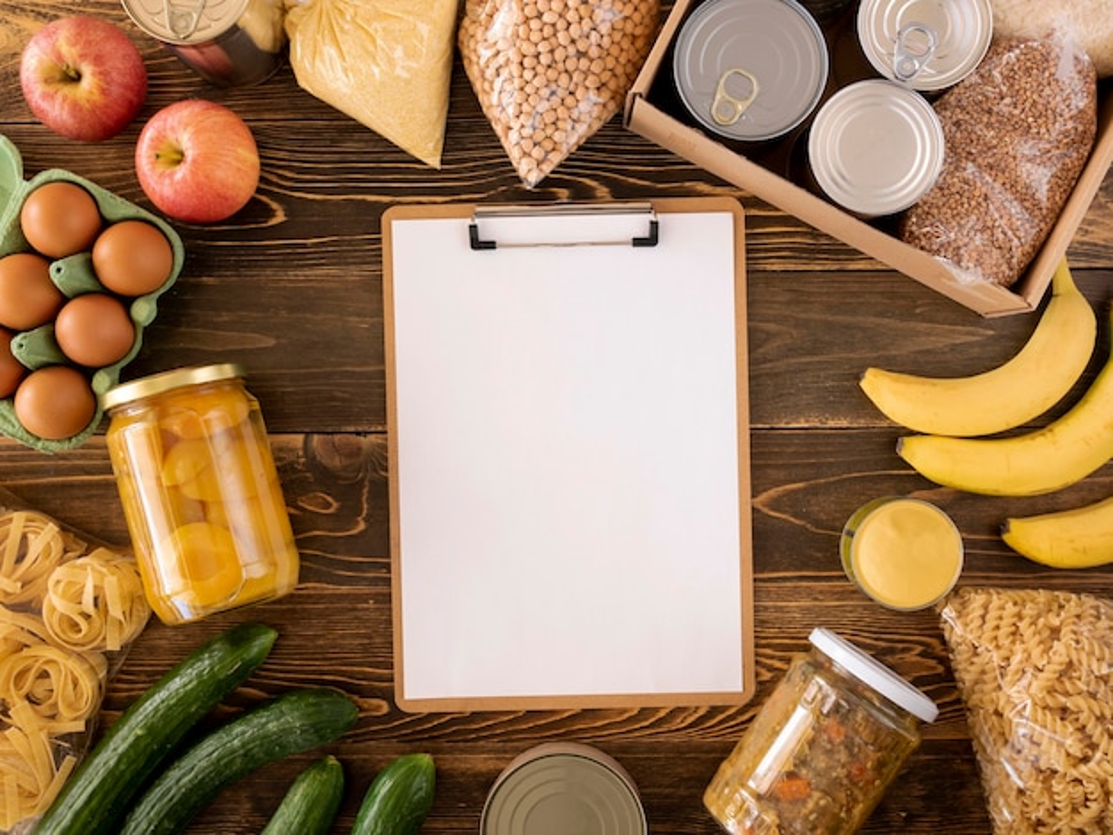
[request] what depth is the yellow banana at pixel x=1000, y=382 at
Roughly is fine.
[reply] Looks like 87 centimeters.
[request] Quick one: depth of the jar of vegetable preserve at pixel x=200, y=493? Roughly is fine.
[reply] Around 81 centimeters.
[request] Distance of the metal clipboard clip at pixel x=564, y=226 from the lens? Roughly is fine.
[reply] Around 87 centimeters.
[request] Can you tell if the clipboard at pixel x=568, y=453 is more than 40 centimeters away from the camera?
[reply] Yes.
[request] Less than 100 centimeters from the camera: is that where the jar metal lid at pixel x=169, y=382 is?
[reply] Yes.
[request] distance camera the bag of buckwheat grain at pixel x=1007, y=157
Roughly is fine.
[reply] It's roughly 81 centimeters from the lens.
[request] How long would a straight line from the clipboard at pixel x=568, y=453 to the surface at x=1056, y=324 be? Roughly is fine.
[reply] About 31 centimeters, straight-line.
[request] How far does the camera sit from the surface at x=1056, y=324? Roughly is fine.
[reply] It's 87 centimeters away.
